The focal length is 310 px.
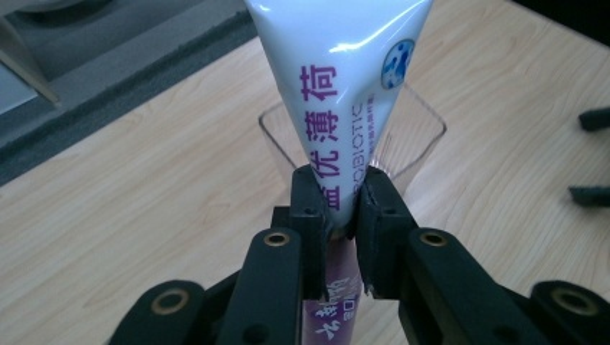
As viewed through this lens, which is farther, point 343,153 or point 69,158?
point 69,158

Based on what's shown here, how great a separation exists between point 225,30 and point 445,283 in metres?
1.510

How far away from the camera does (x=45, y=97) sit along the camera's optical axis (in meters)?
1.188

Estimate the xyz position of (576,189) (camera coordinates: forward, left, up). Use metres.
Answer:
(0.287, -0.251, -0.015)

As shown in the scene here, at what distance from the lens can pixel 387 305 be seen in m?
0.268

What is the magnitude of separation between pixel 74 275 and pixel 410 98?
342 millimetres

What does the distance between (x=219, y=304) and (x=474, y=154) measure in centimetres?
33.2

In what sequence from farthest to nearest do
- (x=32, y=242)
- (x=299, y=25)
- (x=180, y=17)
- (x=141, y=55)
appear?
1. (x=180, y=17)
2. (x=141, y=55)
3. (x=32, y=242)
4. (x=299, y=25)

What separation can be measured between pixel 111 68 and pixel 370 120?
60.26 inches

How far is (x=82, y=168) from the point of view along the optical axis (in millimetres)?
349

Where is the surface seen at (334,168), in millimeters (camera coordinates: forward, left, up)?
(82, -8, 1)

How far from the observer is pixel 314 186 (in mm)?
90

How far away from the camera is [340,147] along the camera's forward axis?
78mm

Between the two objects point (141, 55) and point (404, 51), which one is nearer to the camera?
point (404, 51)

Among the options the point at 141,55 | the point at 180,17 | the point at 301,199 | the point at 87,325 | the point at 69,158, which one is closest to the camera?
the point at 301,199

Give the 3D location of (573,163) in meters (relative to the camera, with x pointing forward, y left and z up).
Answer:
(0.319, -0.276, 0.010)

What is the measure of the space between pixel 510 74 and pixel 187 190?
0.403 metres

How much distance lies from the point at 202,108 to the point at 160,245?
0.169 m

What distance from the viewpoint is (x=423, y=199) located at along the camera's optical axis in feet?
1.016

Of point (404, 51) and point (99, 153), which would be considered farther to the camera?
point (99, 153)

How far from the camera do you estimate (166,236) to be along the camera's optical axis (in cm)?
30.7

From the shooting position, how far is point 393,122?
0.275 metres

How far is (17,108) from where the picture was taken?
3.916ft
